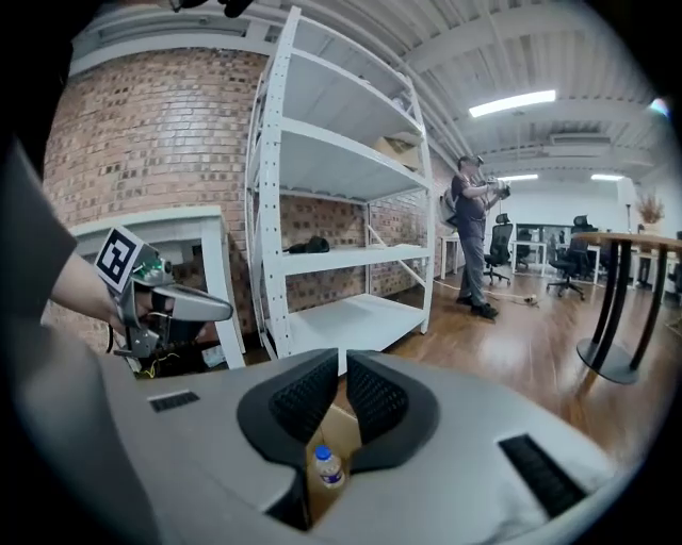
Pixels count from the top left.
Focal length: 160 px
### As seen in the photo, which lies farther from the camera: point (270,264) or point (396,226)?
point (396,226)

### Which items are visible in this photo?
A white shelving unit, a brick wall, a standing person, office chairs, tables, a cardboard box, a bottle with a blue cap and gripper devices are visible.

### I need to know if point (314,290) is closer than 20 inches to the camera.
no

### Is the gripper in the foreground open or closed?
Partly open.

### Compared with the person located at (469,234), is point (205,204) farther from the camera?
no

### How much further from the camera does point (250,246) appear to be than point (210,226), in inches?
20.4 inches

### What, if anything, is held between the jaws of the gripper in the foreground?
Nothing appears to be held.

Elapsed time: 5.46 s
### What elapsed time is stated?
5.46 s

